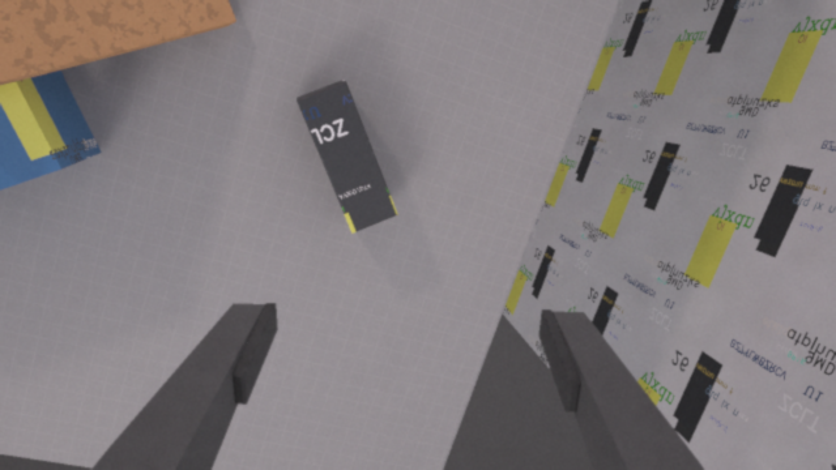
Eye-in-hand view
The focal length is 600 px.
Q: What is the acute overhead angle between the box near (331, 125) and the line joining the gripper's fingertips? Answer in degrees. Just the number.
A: 68
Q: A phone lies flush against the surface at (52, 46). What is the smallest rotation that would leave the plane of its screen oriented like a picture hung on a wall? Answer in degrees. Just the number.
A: 56
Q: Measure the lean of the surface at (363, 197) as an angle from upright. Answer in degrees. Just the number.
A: 90
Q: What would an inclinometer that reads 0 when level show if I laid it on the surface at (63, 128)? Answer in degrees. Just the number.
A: 90
